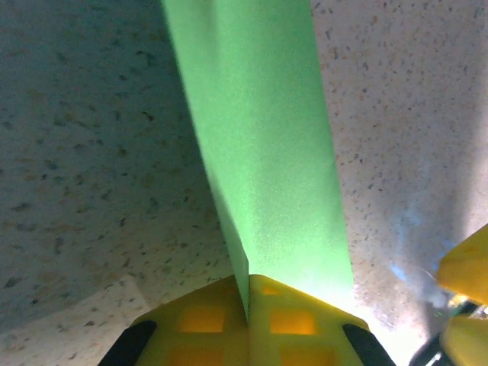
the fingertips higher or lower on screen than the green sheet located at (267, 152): lower
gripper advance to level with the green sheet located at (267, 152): 0.04 meters
